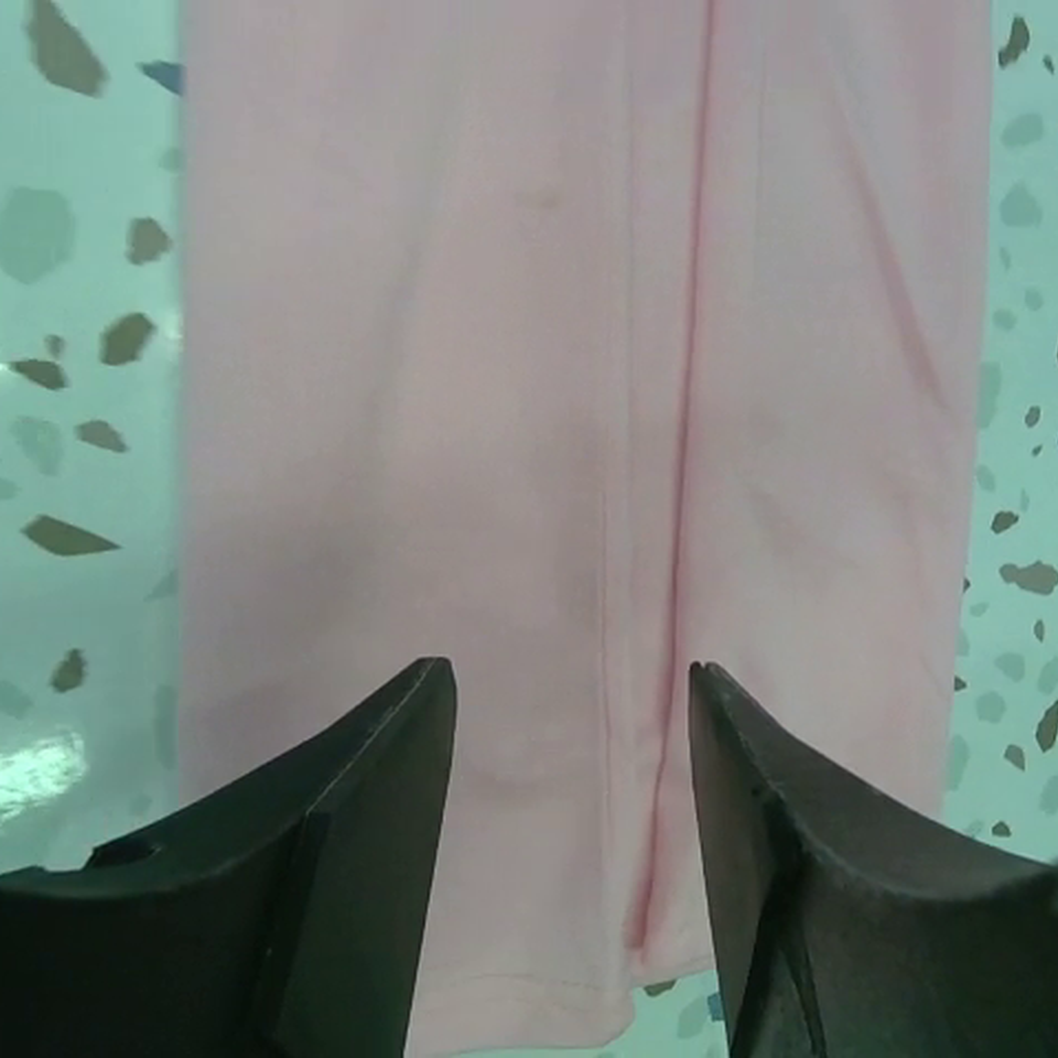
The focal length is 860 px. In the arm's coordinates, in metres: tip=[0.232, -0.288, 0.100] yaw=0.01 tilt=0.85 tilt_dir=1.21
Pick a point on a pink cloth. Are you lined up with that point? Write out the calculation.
Pink cloth: pixel (585, 303)
Going straight down, the gripper lands at: (453, 605)
Gap right in the picture ≈ 0.037 m
Gap up in the picture ≈ 0.083 m
Picture right, in the arm's axes = (cos(yaw), sin(yaw)) = (cos(0.01), sin(0.01)) = (1.000, 0.010)
Picture up, in the arm's axes = (-sin(yaw), cos(yaw)) = (-0.010, 1.000)
Move = gap right * picture right + gap up * picture up = 0.037 * (1.000, 0.010) + 0.083 * (-0.010, 1.000) = (0.036, 0.083) m
Goal = tip + move = (0.232, -0.288) + (0.036, 0.083) = (0.268, -0.205) m
Length of the move = sqrt(0.036^2 + 0.083^2) = 0.090 m
Lined up (within 0.02 m)? 0.090 >= 0.02, so no
